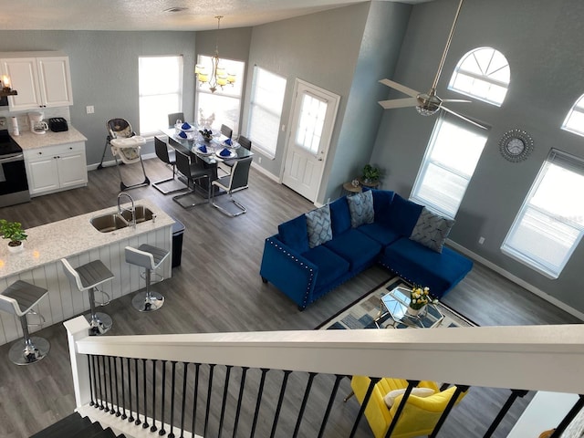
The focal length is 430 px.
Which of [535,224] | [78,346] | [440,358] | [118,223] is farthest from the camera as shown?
[535,224]

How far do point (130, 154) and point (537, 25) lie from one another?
671 centimetres

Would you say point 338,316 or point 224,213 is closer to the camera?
point 338,316

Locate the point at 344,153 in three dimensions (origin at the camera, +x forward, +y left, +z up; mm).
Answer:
(7758, -939, 1167)

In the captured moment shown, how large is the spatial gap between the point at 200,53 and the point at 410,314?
6.45 m

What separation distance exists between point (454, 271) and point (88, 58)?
266 inches

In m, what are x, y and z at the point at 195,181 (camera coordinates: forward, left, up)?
(8.06, 1.79, 0.70)

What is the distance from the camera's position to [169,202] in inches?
297

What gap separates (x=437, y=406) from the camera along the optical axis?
11.7 ft

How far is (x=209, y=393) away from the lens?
1.99m

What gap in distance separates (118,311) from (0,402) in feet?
4.78

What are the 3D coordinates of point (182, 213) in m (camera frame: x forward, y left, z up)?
(7.30, 1.85, 0.10)

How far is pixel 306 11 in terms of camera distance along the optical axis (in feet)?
22.9

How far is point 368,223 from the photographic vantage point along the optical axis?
689 centimetres

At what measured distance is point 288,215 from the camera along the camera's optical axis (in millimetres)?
7723

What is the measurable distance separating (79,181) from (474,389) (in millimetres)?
6723

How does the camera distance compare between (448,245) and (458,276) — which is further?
(448,245)

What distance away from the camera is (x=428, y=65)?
281 inches

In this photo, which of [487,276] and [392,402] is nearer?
[392,402]

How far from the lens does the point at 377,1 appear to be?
6477mm

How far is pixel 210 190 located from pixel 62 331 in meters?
3.56

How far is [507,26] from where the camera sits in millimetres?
6250

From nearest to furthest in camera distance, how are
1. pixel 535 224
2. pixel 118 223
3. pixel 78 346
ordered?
pixel 78 346 → pixel 118 223 → pixel 535 224
